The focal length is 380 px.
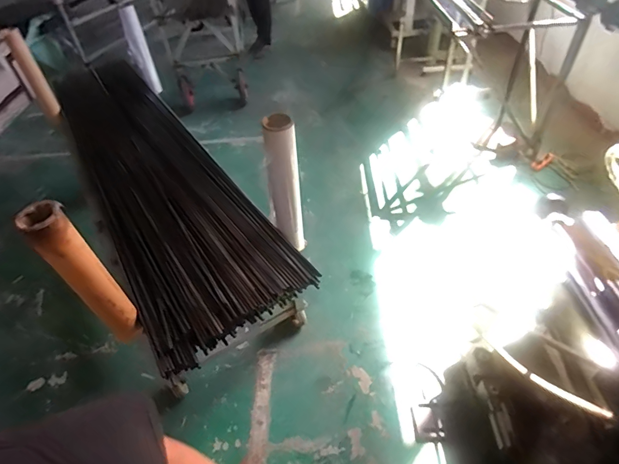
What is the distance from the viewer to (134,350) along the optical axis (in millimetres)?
1823

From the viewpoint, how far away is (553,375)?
1.170 metres

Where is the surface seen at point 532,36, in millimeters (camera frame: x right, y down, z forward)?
(1327, -1167, 2305)

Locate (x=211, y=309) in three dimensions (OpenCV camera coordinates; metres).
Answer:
(-0.293, 0.229, 1.135)

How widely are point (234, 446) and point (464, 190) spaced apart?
1.971 m

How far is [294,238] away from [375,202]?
1.155 m

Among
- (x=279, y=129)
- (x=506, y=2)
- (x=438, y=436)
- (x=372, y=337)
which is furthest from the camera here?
(x=506, y=2)

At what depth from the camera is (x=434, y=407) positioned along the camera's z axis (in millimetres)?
1522

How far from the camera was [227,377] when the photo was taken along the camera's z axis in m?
1.648

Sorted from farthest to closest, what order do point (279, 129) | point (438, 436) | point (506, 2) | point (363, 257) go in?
point (506, 2) > point (363, 257) > point (438, 436) > point (279, 129)

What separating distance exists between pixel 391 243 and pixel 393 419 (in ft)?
3.313

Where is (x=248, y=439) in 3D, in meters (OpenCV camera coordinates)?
(-0.235, 0.794, 1.469)

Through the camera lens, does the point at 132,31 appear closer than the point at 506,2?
Yes

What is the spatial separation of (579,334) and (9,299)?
255.5cm

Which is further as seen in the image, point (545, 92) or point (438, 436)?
point (545, 92)

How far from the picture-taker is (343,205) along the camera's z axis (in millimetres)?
2372

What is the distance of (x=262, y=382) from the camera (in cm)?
163.0

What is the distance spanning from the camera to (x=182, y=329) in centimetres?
112.1

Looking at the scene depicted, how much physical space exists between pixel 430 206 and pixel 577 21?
3.975 ft

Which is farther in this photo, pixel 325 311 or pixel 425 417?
pixel 325 311

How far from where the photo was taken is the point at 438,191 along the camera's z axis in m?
2.474

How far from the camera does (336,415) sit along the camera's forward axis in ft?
4.934

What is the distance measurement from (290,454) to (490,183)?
6.601ft
